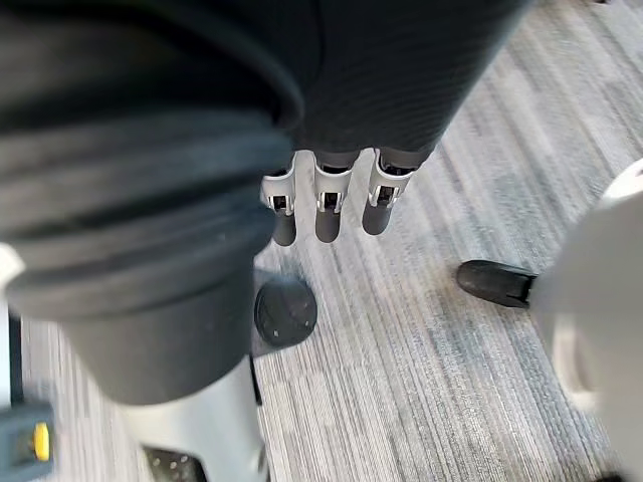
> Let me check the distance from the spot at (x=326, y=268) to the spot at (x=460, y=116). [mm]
403 mm.
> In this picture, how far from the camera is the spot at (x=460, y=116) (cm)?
58.0 cm.
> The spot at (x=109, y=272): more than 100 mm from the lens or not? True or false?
False.
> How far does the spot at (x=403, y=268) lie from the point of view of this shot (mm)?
593 mm.
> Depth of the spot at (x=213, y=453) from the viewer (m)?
0.060 m.
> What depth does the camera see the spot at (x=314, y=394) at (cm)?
65.7 cm.
